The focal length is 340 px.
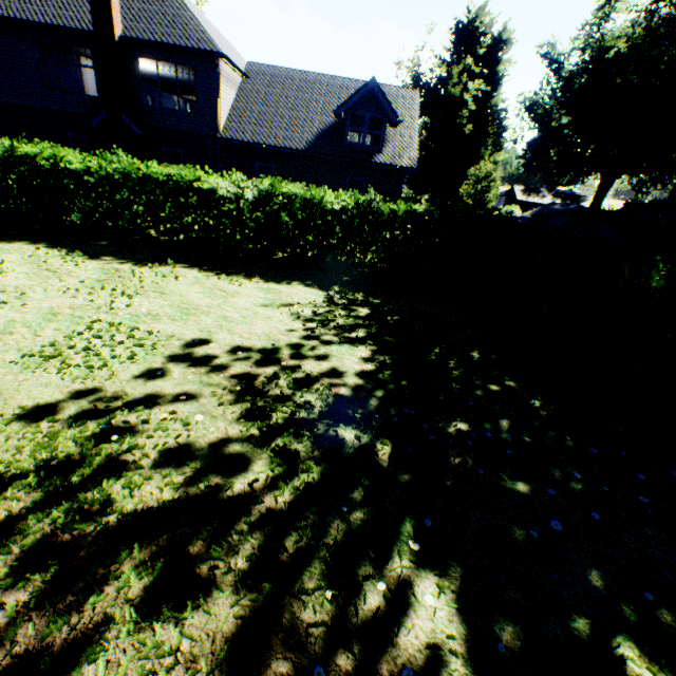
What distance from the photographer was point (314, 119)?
1880cm

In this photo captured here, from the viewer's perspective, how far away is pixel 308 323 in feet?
23.2

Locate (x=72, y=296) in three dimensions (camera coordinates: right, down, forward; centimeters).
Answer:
(-552, -87, 702)

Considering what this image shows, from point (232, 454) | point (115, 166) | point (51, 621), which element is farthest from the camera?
point (115, 166)

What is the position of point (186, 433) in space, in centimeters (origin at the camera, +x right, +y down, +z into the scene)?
(-177, 111, 394)

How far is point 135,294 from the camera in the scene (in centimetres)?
727

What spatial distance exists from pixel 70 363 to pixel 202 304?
8.98ft

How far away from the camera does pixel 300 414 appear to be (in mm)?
4488

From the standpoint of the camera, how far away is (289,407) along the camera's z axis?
14.8 feet

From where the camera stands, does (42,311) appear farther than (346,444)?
Yes

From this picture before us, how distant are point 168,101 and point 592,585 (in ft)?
131

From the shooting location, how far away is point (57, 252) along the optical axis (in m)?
8.86

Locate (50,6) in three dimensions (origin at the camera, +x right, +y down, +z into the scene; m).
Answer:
(-13.92, -16.01, 16.34)

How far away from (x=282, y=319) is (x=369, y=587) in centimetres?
518

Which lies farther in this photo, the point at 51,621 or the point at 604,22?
the point at 604,22

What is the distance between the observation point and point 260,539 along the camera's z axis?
2.96 m

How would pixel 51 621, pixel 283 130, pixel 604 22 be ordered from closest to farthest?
pixel 51 621, pixel 283 130, pixel 604 22

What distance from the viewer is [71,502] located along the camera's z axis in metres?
3.03

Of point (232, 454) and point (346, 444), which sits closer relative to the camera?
point (232, 454)

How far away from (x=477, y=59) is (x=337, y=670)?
191ft

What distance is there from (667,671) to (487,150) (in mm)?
57791

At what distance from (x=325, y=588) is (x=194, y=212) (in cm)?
1047

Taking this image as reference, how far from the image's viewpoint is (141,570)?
2617 millimetres
